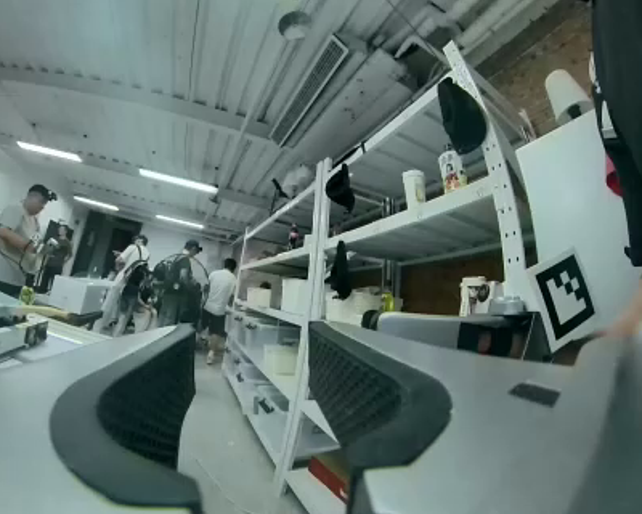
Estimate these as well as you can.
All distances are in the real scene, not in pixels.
Query: How far is the spot at (175, 16) away from the spot at (215, 248)? No need to be exact.
Result: 4.9 m.
Query: Camera-to-spot at (316, 15) range? No need to be exact.
Result: 1.2 m.
Query: Estimate the true distance between the spot at (129, 166) and the spot at (247, 55). No need to be exact.
Result: 3.3 m.
Query: I want the one farther from the camera, the spot at (129, 166) or the spot at (463, 248).
Result: The spot at (129, 166).
Query: Measure the straight-line distance from the spot at (411, 15) to the spot at (463, 248). No need to be exact.
Result: 1.5 m.
Query: Looking at this photo, what's the depth of the spot at (411, 15)? No need to be exact.
Result: 1.2 m.
Query: From the camera's point of view, is the spot at (215, 248) more than 12 m away?
Result: No.
Query: the spot at (175, 16) or the spot at (247, 55) nearer to camera
Result: The spot at (175, 16).
